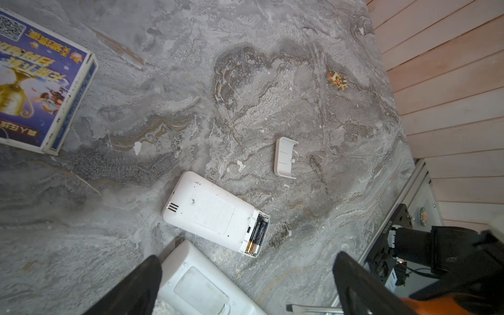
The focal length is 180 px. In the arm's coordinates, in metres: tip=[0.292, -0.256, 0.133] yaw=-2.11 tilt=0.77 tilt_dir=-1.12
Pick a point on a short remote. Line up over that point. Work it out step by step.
Short remote: at (207, 210)
Spot straight below the gripper: (197, 230)
Offset right in the image: about 0.010 m
Offset up in the image: about 0.018 m
Image right, in the arm's axes = (cos(yaw), sin(yaw)) = (cos(-2.11), sin(-2.11)) = (-0.513, -0.858)
Image up, in the arm's axes = (-sin(yaw), cos(yaw)) = (0.858, -0.513)
Move = offset right * image right + offset up * image up = 0.010 * (-0.513, -0.858) + 0.018 * (0.858, -0.513) = (0.010, -0.018) m
New position = tip + move = (0.292, -0.256) + (0.010, -0.018) = (0.302, -0.274) m
Distance to move = sqrt(0.010^2 + (-0.018)^2) = 0.021 m
Lined up to begin with (within 0.02 m)? 0.021 >= 0.02, so no
